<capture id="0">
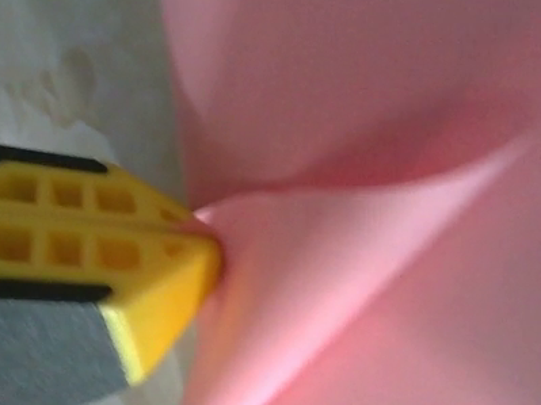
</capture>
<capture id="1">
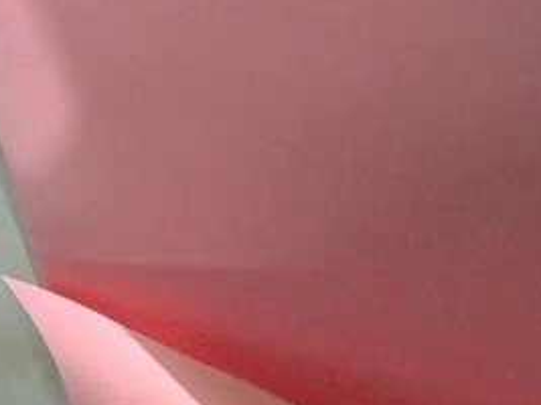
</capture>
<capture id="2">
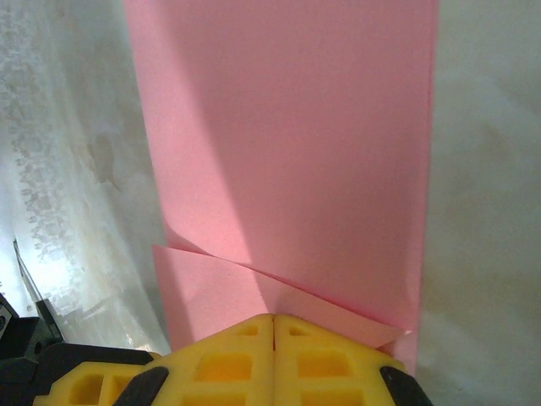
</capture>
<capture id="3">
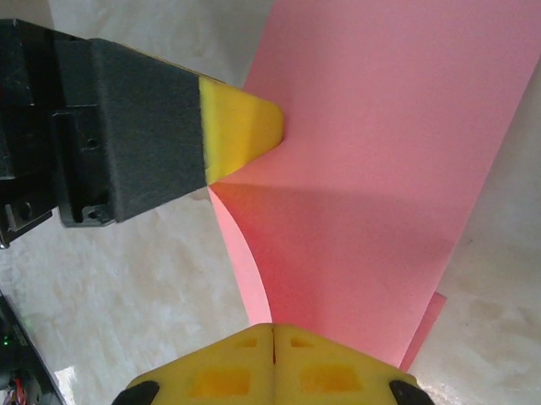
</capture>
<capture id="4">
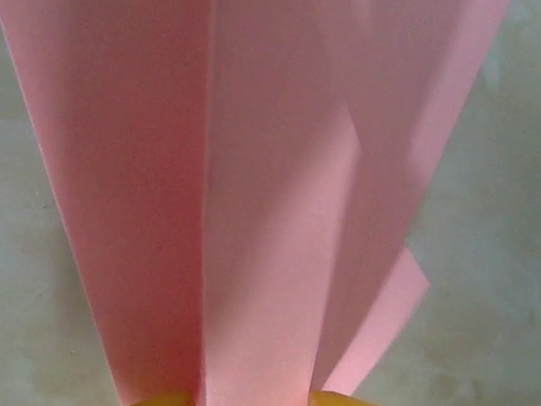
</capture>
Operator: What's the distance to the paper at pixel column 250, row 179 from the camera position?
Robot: 10.0 centimeters
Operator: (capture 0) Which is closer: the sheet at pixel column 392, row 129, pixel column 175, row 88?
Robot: the sheet at pixel column 392, row 129
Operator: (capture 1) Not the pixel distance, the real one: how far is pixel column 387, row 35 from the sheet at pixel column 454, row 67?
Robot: 0.6 centimeters
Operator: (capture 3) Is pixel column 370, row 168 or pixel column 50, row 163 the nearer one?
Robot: pixel column 50, row 163
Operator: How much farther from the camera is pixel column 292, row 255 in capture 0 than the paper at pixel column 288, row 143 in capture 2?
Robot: 4.4 centimeters
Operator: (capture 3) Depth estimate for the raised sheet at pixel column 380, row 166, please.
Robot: 14.4 centimeters
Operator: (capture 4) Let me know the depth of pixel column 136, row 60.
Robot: 9.2 centimeters
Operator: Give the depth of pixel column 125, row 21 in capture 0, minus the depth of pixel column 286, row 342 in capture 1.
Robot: 7.3 centimeters
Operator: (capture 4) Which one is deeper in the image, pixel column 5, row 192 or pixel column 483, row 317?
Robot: pixel column 483, row 317
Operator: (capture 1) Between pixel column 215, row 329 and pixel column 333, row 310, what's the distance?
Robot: 1.9 centimeters
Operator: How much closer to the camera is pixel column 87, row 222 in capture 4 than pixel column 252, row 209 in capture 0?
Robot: 4.4 centimeters
